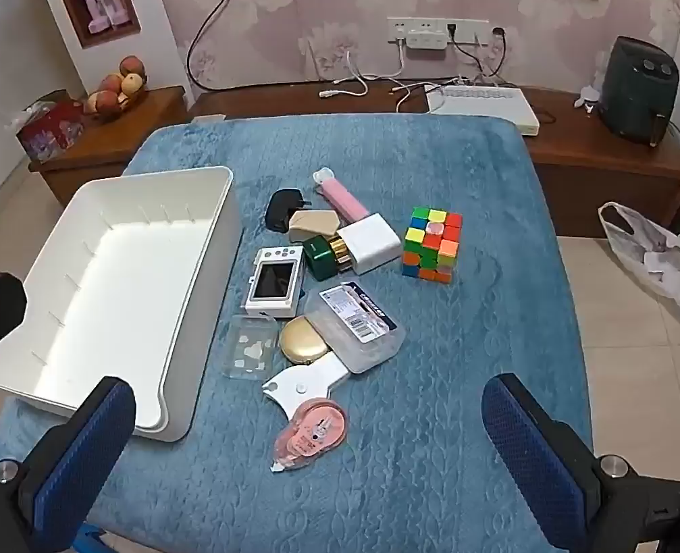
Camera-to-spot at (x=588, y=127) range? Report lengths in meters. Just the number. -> 1.107
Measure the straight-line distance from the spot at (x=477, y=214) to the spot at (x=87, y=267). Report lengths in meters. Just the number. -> 0.536
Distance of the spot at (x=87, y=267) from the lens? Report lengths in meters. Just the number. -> 0.512
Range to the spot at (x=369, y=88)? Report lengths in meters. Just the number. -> 1.309
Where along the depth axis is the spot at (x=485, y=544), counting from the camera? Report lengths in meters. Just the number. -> 0.282
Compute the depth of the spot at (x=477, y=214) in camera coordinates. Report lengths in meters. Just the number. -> 0.507
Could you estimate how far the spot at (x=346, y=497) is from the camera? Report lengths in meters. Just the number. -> 0.325
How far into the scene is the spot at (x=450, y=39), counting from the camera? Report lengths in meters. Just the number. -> 1.181
